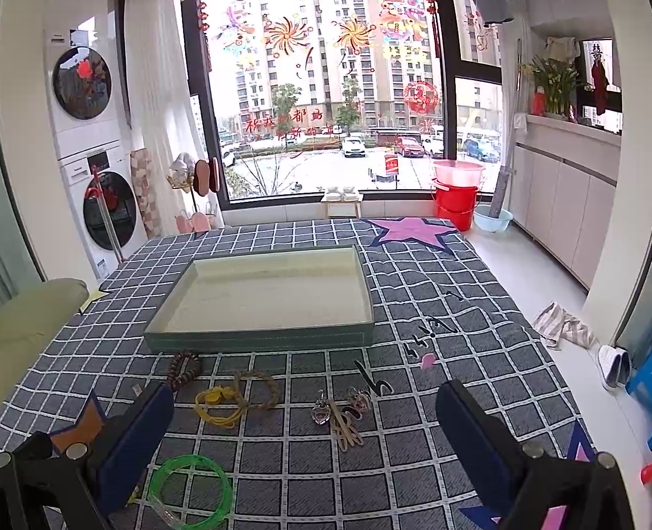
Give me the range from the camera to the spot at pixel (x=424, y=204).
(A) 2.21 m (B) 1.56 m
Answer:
(A)
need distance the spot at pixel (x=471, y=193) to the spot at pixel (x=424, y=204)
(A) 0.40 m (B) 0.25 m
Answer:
(A)
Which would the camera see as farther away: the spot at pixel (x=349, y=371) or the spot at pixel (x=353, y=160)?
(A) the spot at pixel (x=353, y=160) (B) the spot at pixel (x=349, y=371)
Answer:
(A)
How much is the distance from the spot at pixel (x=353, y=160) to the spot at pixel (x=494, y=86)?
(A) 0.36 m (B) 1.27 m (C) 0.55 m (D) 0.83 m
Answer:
(B)
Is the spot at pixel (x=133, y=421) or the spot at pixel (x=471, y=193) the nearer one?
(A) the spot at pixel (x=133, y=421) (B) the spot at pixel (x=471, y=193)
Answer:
(A)
